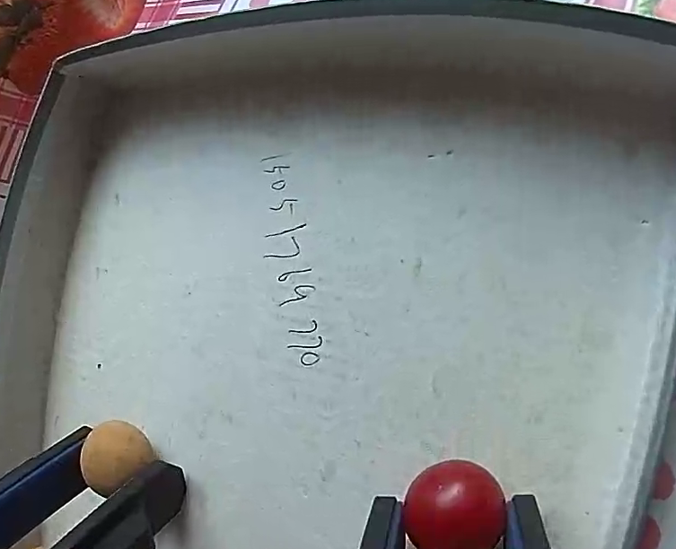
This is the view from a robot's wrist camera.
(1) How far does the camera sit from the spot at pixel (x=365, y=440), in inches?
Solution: That's 5.2 in.
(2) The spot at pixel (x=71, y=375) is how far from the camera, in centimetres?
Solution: Approximately 18.7 cm.
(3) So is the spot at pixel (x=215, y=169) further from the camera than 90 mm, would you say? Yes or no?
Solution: Yes.
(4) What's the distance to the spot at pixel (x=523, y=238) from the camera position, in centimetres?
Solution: About 12.4 cm from the camera.
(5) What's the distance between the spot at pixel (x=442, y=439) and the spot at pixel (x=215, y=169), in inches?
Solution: Roughly 4.1 in.
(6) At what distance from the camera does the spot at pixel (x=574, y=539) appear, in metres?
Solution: I'd estimate 0.106 m.
